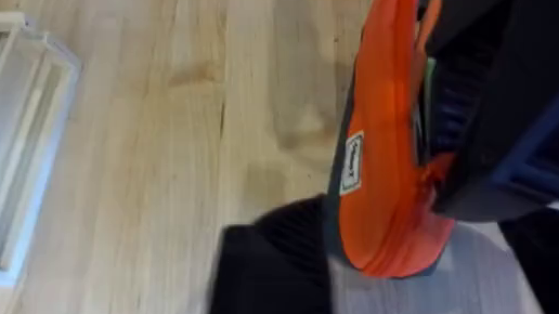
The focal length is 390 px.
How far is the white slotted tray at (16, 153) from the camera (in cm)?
28.5
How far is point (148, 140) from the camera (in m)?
0.314
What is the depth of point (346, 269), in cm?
27.7
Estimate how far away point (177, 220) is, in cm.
29.4
